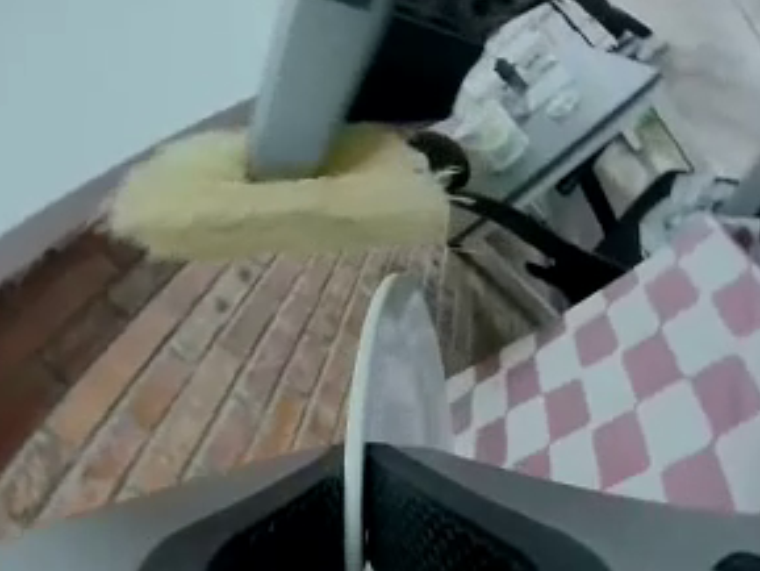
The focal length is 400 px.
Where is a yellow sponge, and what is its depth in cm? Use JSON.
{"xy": [182, 203], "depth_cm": 10.6}
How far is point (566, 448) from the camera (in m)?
0.459
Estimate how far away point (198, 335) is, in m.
0.575
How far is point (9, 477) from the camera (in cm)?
31.4
